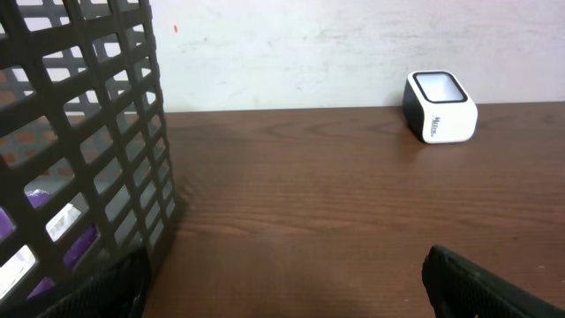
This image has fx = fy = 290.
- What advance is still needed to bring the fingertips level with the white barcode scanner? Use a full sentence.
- For the fingertips to be even with the white barcode scanner, the arm must advance 373 millimeters.
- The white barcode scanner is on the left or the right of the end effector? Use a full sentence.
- To center on the white barcode scanner, the arm must translate right.
